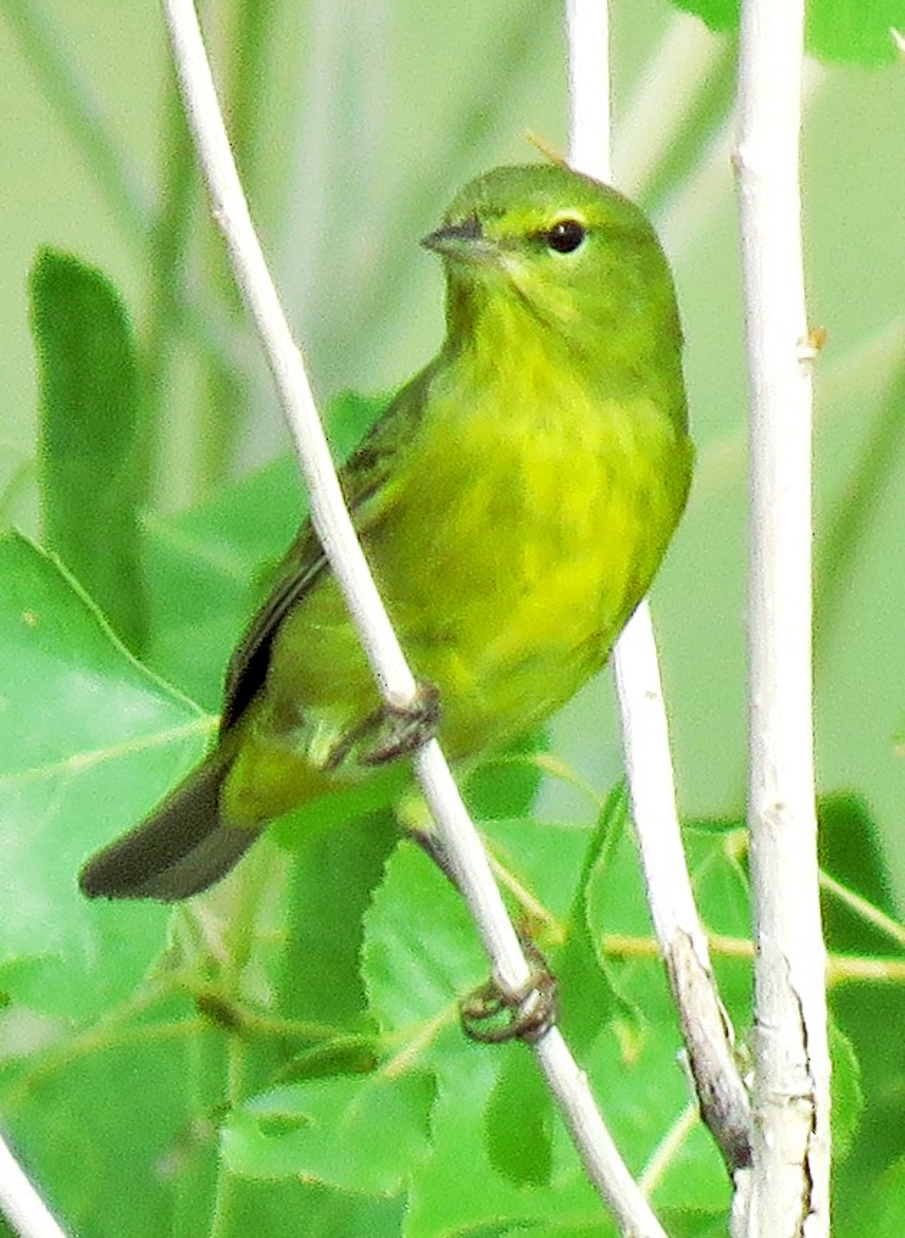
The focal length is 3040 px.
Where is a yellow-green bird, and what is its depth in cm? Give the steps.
Position in the image: (461, 521)
Edges: (184, 895), (656, 239)
Apparent size = √((656 - 184)² + (895 - 239)²) = 808 px
Real size ≈ 9.9 cm
Distance = focal length · real size / apparent size = 3040 · 9.9 / 808 = 37.2 cm
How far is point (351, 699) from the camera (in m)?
0.401
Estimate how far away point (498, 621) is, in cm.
37.1
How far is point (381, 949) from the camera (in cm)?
36.5
